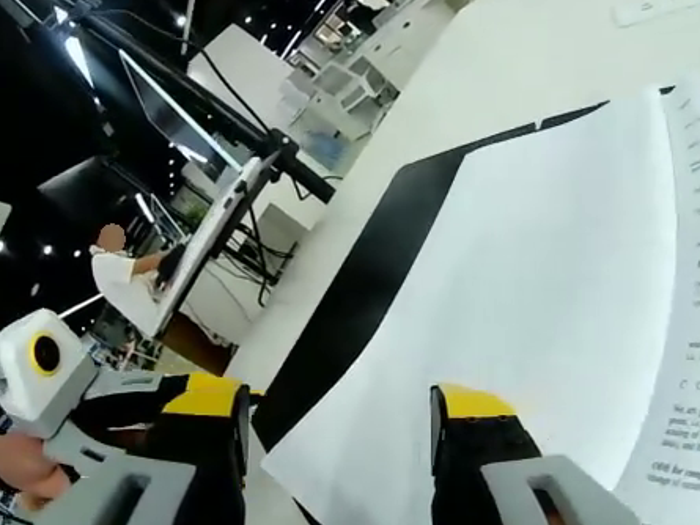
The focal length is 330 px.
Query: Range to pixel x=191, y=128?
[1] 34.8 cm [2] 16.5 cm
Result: [1] 34.8 cm
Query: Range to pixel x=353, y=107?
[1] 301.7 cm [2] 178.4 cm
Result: [1] 301.7 cm
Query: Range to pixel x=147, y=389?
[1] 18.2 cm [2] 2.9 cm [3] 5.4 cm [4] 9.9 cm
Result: [1] 18.2 cm
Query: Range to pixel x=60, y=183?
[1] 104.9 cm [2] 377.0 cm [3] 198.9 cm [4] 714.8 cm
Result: [1] 104.9 cm
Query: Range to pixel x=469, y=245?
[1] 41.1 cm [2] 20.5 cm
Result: [2] 20.5 cm
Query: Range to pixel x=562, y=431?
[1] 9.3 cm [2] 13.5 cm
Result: [1] 9.3 cm
